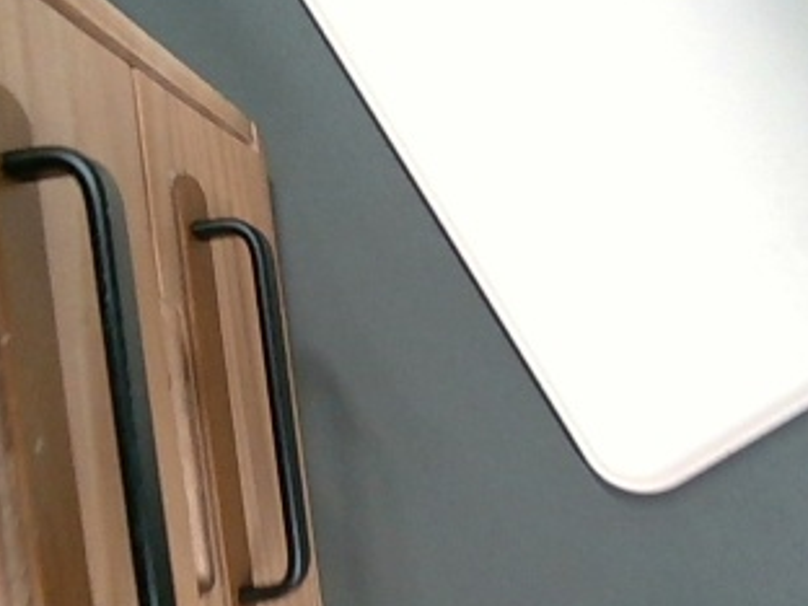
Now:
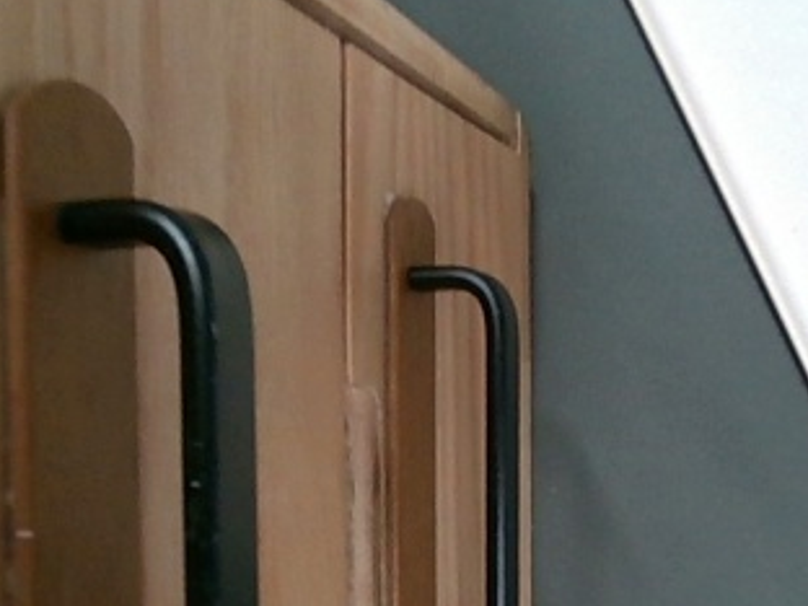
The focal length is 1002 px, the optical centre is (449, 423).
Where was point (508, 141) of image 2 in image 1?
[248, 142]
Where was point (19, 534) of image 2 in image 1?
[1, 341]
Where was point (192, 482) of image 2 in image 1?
[101, 286]
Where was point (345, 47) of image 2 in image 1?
[133, 71]
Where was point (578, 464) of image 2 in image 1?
[330, 380]
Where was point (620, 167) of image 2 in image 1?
[332, 156]
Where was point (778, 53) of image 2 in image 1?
[432, 67]
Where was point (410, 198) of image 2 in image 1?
[186, 175]
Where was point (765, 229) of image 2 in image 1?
[439, 191]
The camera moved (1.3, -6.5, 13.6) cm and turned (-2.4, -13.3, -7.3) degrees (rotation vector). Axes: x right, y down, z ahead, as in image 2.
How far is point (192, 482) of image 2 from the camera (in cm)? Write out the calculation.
Match in image 1: (101, 286)
Lens distortion: small
With the camera's turn undone = (101, 286) rotated by (2.4, 13.3, 7.3) degrees = (366, 224)
Shift in y = 224 - 482 = -258 px
Pixels from centre = 224 - 423 = -199 px
Depth = (focal length · move down - pixels from centre · move ahead) / shift = (1002 · (-6.5) - (-199) · 13.6) / (-258) = (-6513 - (-2706.4)) / (-258) = -3806.6 / (-258) = 14.8 cm
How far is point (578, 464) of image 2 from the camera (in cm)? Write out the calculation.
Match in image 1: (330, 380)
Lens distortion: small
With the camera's turn undone = (330, 380) rotated by (2.4, 13.3, 7.3) degrees = (572, 338)
Shift in y = 338 - 464 = -126 px
Pixels from centre = 338 - 423 = -85 px
Depth = (focal length · move down - pixels from centre · move ahead) / shift = (1002 · (-6.5) - (-85) · 13.6) / (-126) = (-6513 - (-1156)) / (-126) = -5357 / (-126) = 42.5 cm
